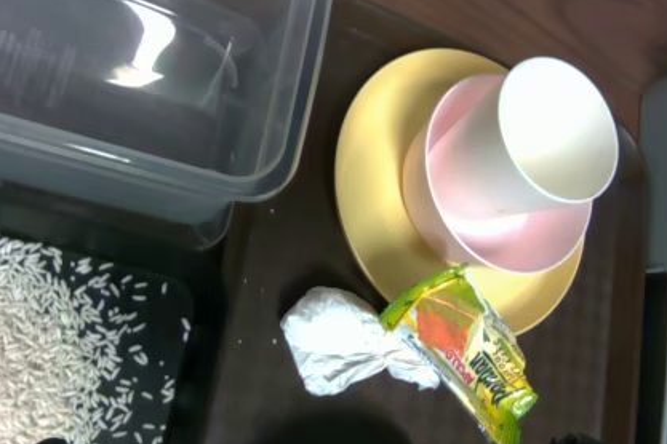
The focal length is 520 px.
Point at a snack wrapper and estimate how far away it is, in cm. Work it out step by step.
Pixel: (442, 317)
Opposite edges: (447, 384), (506, 328)
Apparent span = sqrt((506 - 447)^2 + (384 - 328)^2) = 81 px
Physical span: about 4.7 cm
Distance from the camera = focal length * physical span / apparent span = 520 * 4.7 / 81 = 30.2 cm
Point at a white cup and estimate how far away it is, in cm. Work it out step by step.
Pixel: (523, 158)
Opposite edges: (431, 151), (613, 121)
Apparent span = sqrt((613 - 431)^2 + (151 - 121)^2) = 184 px
Physical span: about 9.3 cm
Distance from the camera = focal length * physical span / apparent span = 520 * 9.3 / 184 = 26.3 cm
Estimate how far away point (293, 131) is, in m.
0.191
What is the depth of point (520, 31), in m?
0.383
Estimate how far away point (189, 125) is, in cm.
28.1
